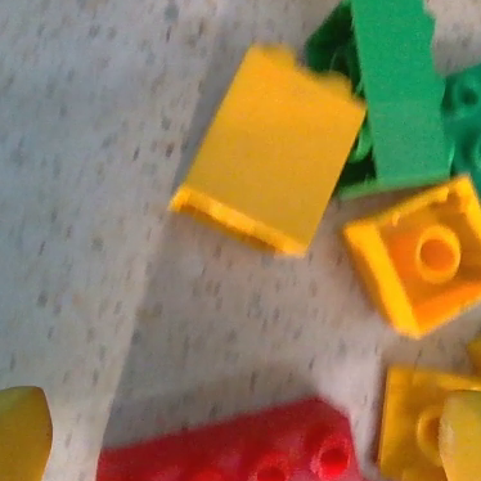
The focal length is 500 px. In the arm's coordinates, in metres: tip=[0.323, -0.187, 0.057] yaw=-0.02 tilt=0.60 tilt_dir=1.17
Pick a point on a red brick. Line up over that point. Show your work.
Red brick: at (237, 479)
Going straight down, the gripper lands at: (203, 369)
Gap right in the picture ≈ 0.005 m
Gap up in the picture ≈ -0.022 m
Picture right, in the arm's axes = (cos(yaw), sin(yaw)) = (cos(-0.02), sin(-0.02)) = (1.000, -0.020)
Picture up, in the arm's axes = (-sin(yaw), cos(yaw)) = (0.020, 1.000)
Move = gap right × picture right + gap up × picture up = 0.005 × (1.000, -0.020) + (-0.022) × (0.020, 1.000) = (0.005, -0.022) m
Target = tip + move = (0.323, -0.187) + (0.005, -0.022) = (0.328, -0.209) m
Distance to move = √(0.005² + (-0.022)²) = 0.023 m
Lined up before moving (within 0.02 m)? 0.023 ≥ 0.02, so no
